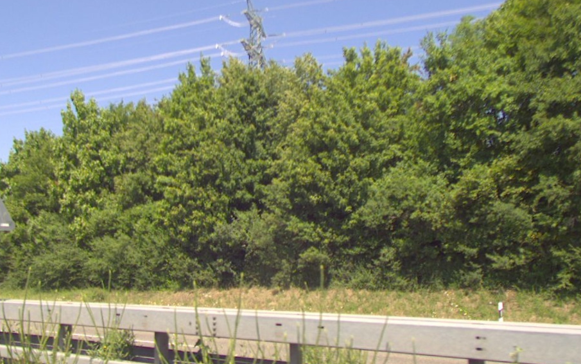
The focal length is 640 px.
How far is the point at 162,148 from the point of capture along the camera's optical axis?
3756 cm

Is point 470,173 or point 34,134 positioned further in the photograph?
point 34,134

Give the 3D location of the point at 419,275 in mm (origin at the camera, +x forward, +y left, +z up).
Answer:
(28425, -5474, -3942)

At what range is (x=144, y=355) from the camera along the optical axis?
1172 centimetres

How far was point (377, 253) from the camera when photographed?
95.7 ft

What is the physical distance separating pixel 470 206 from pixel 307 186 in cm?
708

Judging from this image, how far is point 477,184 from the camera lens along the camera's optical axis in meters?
26.4

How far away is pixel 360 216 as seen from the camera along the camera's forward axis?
29348 mm

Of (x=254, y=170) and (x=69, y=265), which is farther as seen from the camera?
(x=69, y=265)

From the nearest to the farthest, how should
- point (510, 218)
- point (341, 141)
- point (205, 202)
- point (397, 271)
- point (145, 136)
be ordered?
1. point (510, 218)
2. point (397, 271)
3. point (341, 141)
4. point (205, 202)
5. point (145, 136)

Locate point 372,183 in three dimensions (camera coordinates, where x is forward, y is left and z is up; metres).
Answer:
(29.13, -3.47, -0.11)

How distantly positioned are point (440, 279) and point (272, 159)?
12.2m

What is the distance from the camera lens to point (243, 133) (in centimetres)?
3485

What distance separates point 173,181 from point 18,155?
20.9 meters

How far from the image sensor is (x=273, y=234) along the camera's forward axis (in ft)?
108

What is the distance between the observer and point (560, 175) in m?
24.8

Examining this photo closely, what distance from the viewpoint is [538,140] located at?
81.8 feet

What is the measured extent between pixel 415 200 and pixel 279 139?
10.8 meters

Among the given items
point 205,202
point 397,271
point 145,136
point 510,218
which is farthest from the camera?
point 145,136

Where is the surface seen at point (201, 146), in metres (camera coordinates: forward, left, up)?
(34.51, 4.81, 1.87)

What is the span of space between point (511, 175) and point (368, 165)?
6.18 metres

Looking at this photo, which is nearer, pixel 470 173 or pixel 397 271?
pixel 470 173

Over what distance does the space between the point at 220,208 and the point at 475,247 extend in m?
13.1
